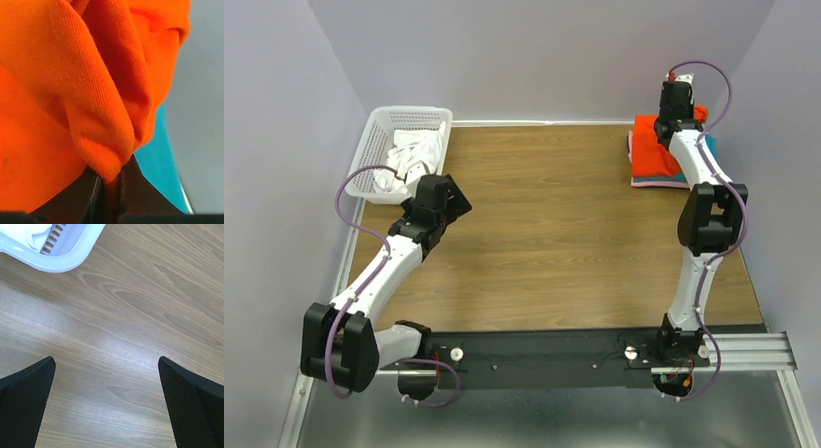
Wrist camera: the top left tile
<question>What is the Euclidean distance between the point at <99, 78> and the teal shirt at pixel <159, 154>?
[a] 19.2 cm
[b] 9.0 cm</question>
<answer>a</answer>
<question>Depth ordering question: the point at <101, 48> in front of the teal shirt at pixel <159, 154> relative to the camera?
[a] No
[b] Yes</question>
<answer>b</answer>
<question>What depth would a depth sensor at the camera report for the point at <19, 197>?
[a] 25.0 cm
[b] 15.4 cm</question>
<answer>b</answer>
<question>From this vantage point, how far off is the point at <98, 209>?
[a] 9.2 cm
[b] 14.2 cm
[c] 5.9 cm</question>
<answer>a</answer>
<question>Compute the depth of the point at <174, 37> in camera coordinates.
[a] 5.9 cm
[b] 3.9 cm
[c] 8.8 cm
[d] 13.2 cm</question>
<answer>d</answer>
